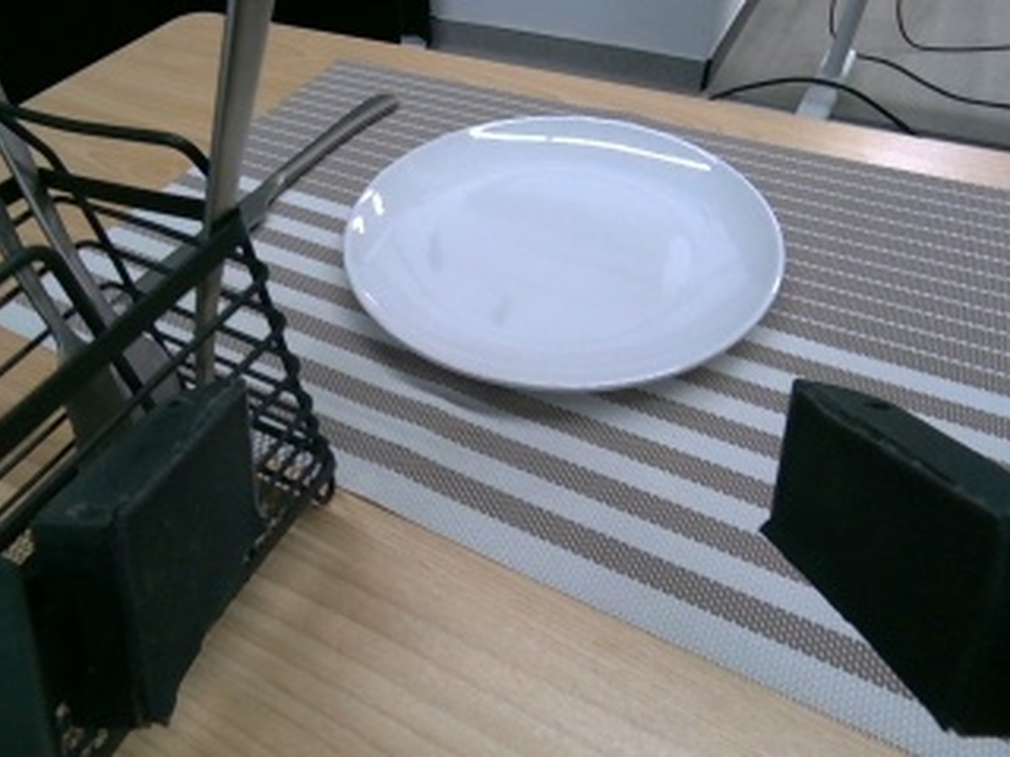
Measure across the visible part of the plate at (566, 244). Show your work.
Physical size ≈ 19.7 cm
Edges: (345, 253), (784, 253)
Size in the image = 784 − 345 = 439 px
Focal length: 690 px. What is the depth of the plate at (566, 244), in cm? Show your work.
Depth = focal length × physical size / size in the image = 690 × 19.7 / 439 = 31.0 cm
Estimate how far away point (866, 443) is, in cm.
7.9
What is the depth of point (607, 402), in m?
0.274
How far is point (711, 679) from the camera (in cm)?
20.4
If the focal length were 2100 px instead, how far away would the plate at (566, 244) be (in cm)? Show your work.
Depth = focal length × physical size / size in the image = 2100 × 19.7 / 439 = 94.2 cm
